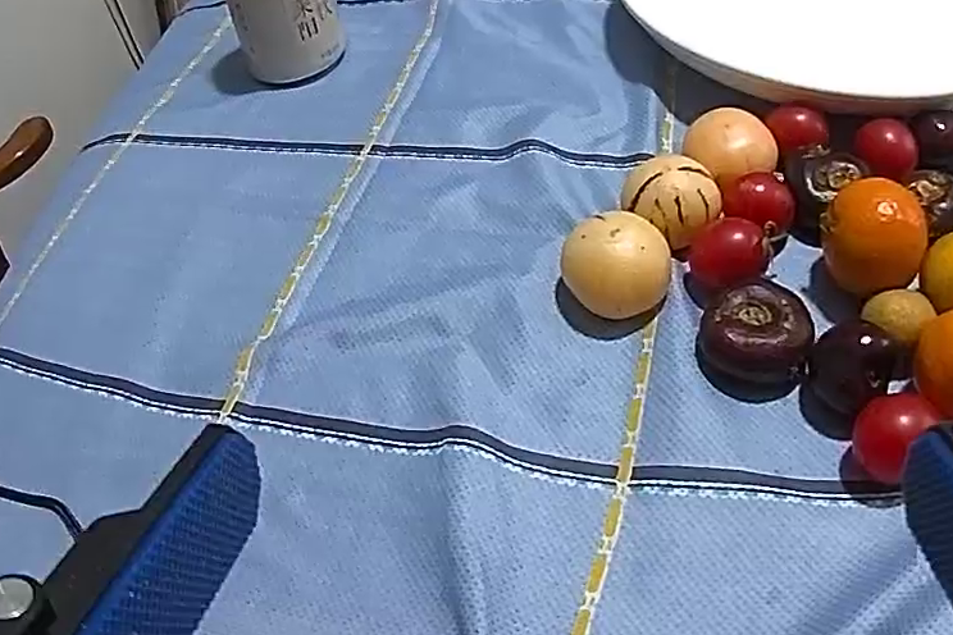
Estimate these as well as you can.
> Listing them right to left as the camera sees them, which should I name first, the small orange fruit at (x=871, y=228) or the pale yellow round fruit at (x=615, y=256)?
The small orange fruit
> Where should a robot be, right or left of the white plate at (x=835, y=3), to push it away from the side edge of the picture it's nearest?
Right
> If the small orange fruit at (x=871, y=228) stays put and the pale yellow round fruit at (x=615, y=256) is nudged so they separate, which way is the pale yellow round fruit at (x=615, y=256) nudged, left or right, as the camera sees it?
Left
